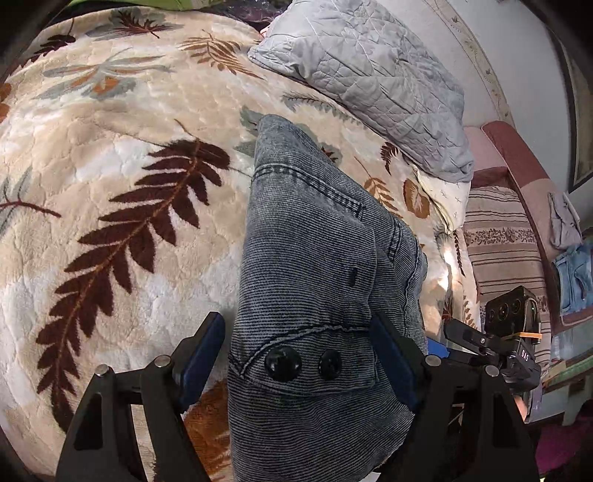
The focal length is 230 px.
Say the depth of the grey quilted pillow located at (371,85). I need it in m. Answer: 0.323
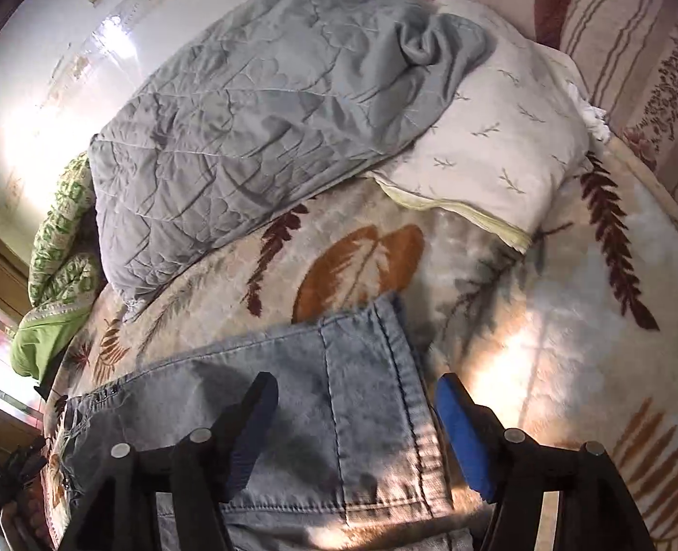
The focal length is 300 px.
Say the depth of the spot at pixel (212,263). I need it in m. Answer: 0.374
